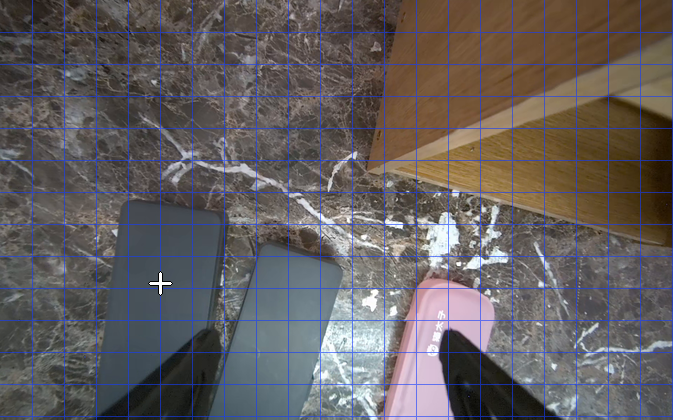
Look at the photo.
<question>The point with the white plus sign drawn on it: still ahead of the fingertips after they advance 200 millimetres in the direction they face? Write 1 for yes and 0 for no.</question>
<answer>0</answer>
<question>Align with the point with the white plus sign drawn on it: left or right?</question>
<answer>left</answer>
